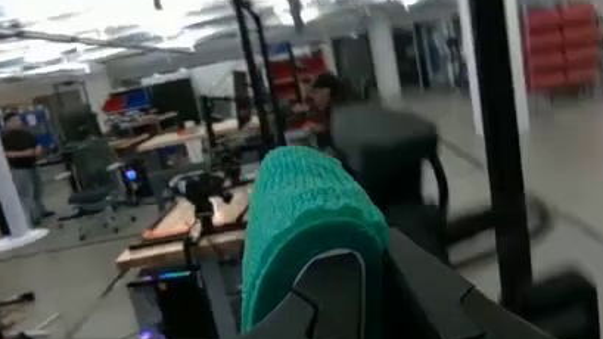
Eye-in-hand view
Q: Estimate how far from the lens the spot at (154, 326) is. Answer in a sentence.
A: The distance from the camera to the spot at (154, 326) is 2.513 metres.
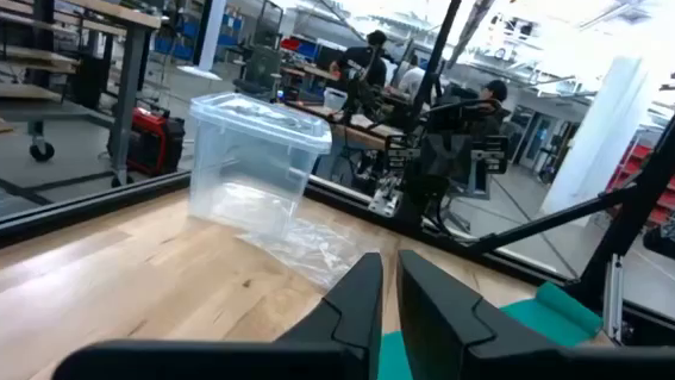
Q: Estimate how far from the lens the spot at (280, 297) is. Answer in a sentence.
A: The distance from the camera to the spot at (280, 297) is 0.445 metres.
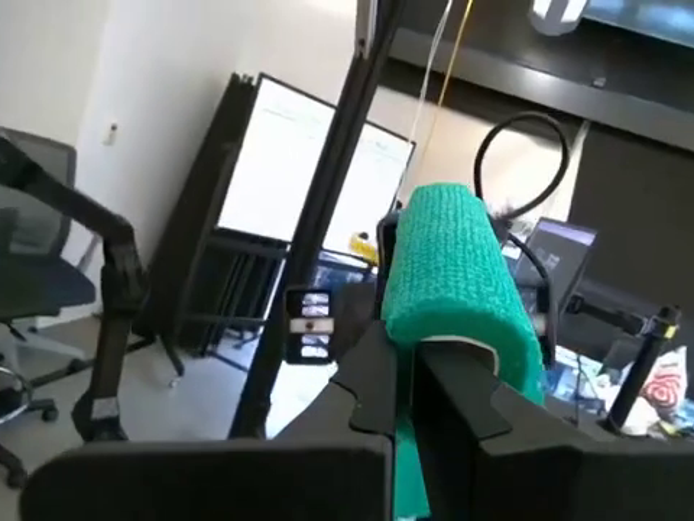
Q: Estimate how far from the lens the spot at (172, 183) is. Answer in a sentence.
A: The distance from the camera to the spot at (172, 183) is 3.137 metres.
